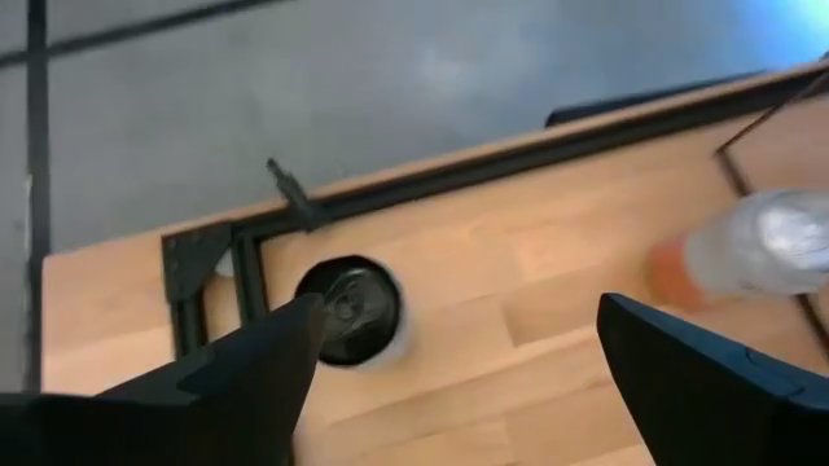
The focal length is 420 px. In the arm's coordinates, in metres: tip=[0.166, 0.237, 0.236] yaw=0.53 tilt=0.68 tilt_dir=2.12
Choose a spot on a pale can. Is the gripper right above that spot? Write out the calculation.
Pale can: at (764, 246)
Spot straight below the gripper: (437, 359)
Error right in the picture: about 0.191 m
Error up in the picture: about 0.056 m
Picture right, in the arm's axes = (cos(yaw), sin(yaw)) = (cos(0.53), sin(0.53)) = (0.863, 0.506)
Picture up, in the arm's axes = (-sin(yaw), cos(yaw)) = (-0.506, 0.863)
Move = error right * picture right + error up * picture up = 0.191 * (0.863, 0.506) + 0.056 * (-0.506, 0.863) = (0.136, 0.145) m
New position = tip + move = (0.166, 0.237) + (0.136, 0.145) = (0.302, 0.382) m
Length of the move = sqrt(0.136^2 + 0.145^2) = 0.199 m
Lined up (within 0.02 m)? 0.199 >= 0.02, so no
